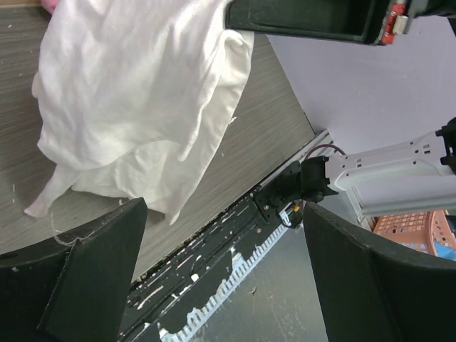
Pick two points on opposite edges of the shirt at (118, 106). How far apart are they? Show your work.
True size ≈ 14.9 cm
Edge pixels: (38, 102), (232, 114)
Apparent size = √((232 - 38)² + (114 - 102)²) = 194 px
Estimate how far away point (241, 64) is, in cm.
17.5
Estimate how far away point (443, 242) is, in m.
0.901
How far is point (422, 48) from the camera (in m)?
0.626
